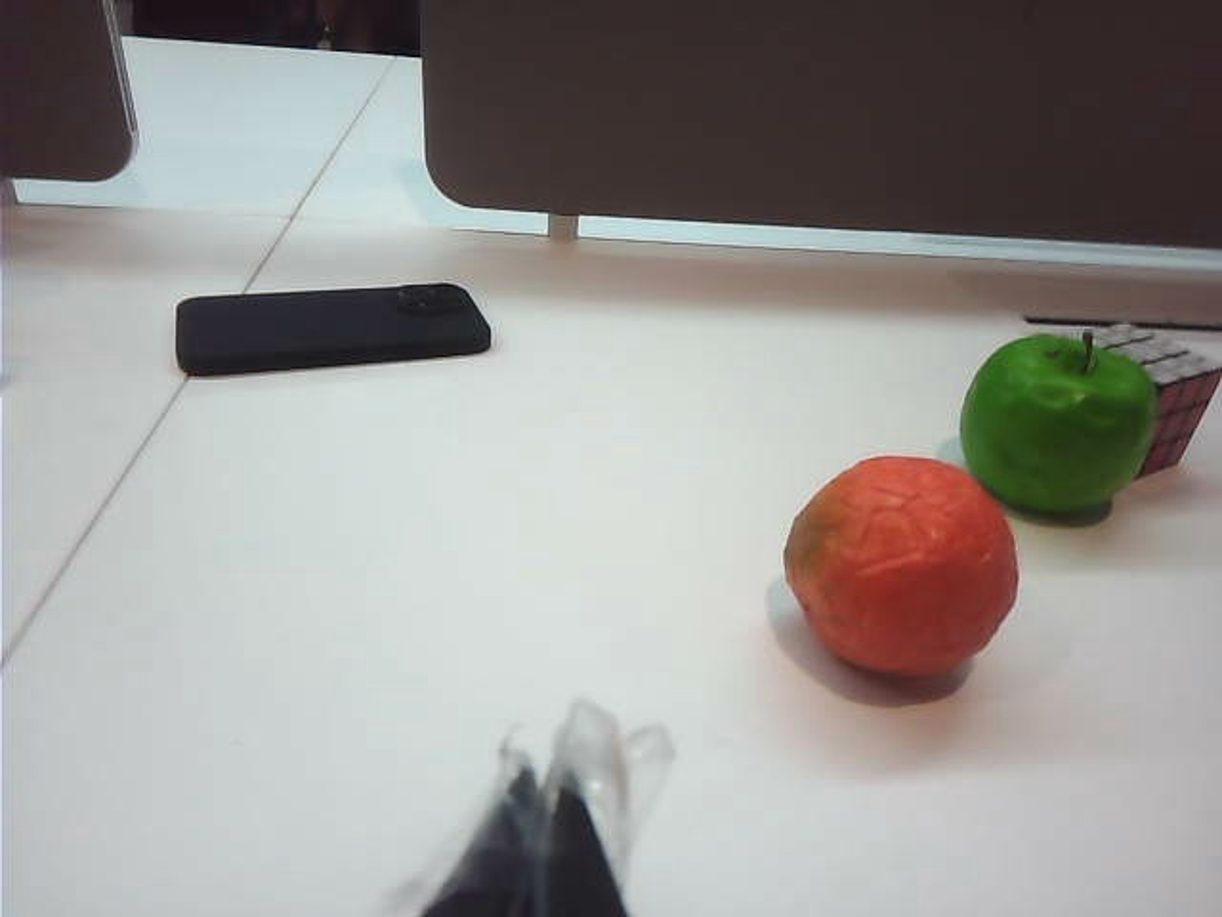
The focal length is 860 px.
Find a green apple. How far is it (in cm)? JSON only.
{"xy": [1058, 411], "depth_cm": 36.7}
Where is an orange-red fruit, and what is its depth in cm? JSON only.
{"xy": [902, 562], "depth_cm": 26.9}
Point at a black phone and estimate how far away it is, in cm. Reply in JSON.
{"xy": [252, 333], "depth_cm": 46.5}
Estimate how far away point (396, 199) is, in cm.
71.3
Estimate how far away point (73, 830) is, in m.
0.234
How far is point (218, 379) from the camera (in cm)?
44.5
